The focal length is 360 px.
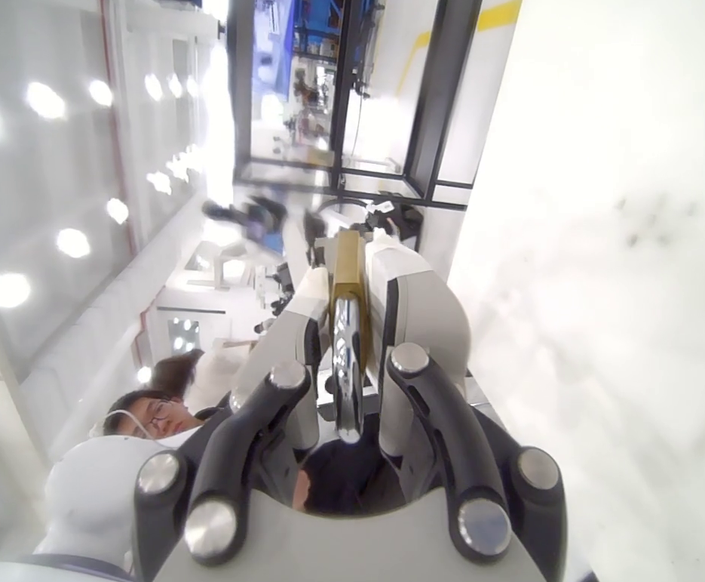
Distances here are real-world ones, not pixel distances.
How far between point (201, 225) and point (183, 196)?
0.572 meters

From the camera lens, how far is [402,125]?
308.1 centimetres

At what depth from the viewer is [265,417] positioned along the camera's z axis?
0.081 meters

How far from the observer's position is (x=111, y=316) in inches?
189.17

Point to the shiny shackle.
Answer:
[344, 382]

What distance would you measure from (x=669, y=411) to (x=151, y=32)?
5774 mm

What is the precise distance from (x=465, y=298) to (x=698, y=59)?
359 mm

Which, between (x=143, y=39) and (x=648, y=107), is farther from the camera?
(x=143, y=39)

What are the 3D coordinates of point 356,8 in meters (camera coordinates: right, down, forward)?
(0.012, -0.855, 1.058)

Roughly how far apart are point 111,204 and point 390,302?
587.7 centimetres

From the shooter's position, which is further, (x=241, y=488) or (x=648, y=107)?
(x=648, y=107)

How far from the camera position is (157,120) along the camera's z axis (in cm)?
503.5

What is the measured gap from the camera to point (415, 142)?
1402mm

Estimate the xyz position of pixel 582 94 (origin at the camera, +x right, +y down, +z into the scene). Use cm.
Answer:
(21.5, -18.2, 31.8)

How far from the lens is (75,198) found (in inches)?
169.67

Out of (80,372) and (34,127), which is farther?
(80,372)

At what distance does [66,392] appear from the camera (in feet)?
13.687

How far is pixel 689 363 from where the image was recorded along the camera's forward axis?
21.8cm
